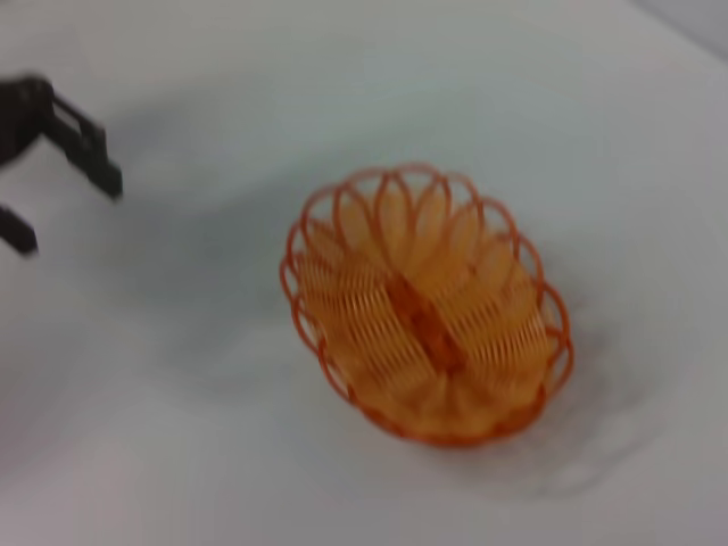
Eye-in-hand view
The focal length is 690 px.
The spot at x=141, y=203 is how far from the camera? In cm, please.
approx. 47.9 centimetres
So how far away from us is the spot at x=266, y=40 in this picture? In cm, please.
approx. 57.1 centimetres
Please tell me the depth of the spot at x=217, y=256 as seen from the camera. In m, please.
approx. 0.438 metres
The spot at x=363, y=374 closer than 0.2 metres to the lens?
no
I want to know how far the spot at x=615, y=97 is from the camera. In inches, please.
approx. 18.2 inches
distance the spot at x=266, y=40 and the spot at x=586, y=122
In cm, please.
approx. 27.2 centimetres
